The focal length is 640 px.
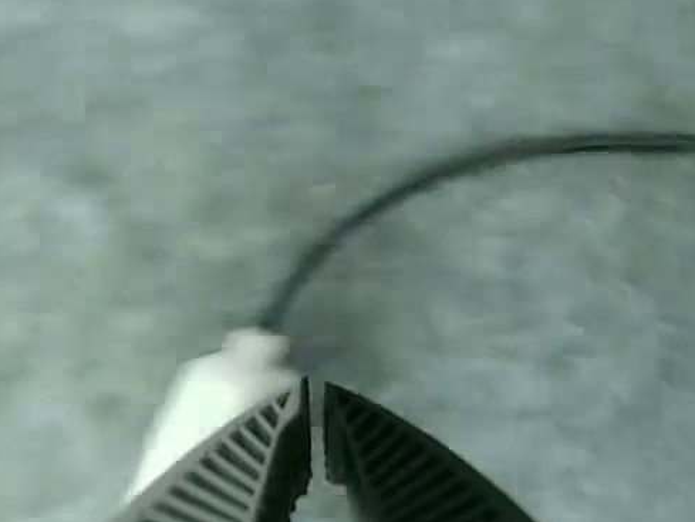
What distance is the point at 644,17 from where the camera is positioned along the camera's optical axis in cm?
15.4

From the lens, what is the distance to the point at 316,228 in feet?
0.541

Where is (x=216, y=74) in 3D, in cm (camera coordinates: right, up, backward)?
(-3.4, 4.9, -17.3)

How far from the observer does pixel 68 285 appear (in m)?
0.176

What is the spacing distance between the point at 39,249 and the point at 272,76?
0.257ft

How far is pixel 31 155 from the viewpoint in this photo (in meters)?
0.181

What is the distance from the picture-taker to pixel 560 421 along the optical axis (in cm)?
15.1

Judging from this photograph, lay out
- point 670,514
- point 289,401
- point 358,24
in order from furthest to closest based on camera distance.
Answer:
point 358,24
point 670,514
point 289,401

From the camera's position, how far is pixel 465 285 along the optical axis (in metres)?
0.157

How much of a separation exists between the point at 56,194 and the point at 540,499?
148mm

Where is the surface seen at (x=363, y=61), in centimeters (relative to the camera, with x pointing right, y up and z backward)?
(0.4, 5.0, -16.6)

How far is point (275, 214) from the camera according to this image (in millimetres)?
167

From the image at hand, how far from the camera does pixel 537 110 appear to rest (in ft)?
0.515

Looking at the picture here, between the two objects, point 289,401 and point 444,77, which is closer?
point 289,401

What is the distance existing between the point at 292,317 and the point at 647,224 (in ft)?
0.294

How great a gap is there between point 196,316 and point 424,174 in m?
0.069

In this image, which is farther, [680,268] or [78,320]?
[78,320]

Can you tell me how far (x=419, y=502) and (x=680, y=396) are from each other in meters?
0.087

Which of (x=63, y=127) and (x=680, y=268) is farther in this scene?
(x=63, y=127)

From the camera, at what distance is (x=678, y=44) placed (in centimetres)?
15.2

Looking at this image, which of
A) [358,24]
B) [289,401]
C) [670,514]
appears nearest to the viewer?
[289,401]

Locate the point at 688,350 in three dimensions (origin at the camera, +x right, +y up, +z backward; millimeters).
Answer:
(80, -21, -146)

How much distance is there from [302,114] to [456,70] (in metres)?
0.041
